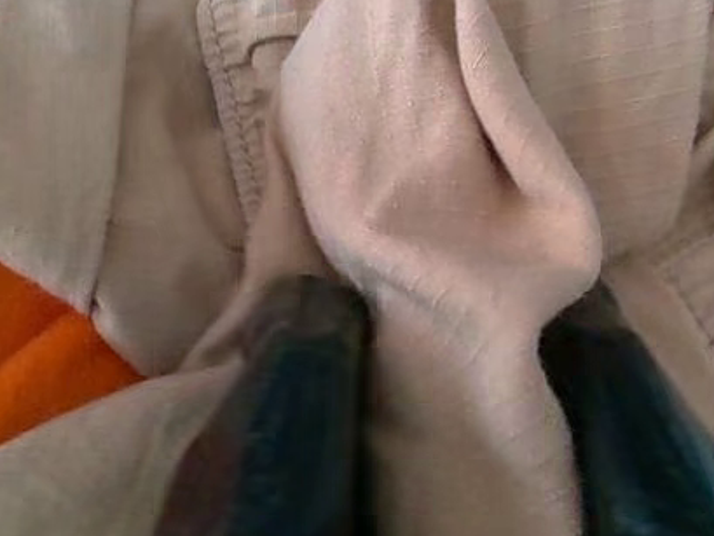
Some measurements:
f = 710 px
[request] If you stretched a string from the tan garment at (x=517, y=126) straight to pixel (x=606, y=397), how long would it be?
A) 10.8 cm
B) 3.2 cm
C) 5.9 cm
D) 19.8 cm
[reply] B
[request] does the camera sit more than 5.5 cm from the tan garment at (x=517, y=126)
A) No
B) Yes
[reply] B
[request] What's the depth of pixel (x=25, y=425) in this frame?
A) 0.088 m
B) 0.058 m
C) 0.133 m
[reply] A
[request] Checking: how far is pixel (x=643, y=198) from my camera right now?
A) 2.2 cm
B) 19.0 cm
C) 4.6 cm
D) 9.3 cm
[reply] D
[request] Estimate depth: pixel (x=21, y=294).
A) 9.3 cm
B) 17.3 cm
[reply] A
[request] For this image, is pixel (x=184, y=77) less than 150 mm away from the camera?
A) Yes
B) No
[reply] A
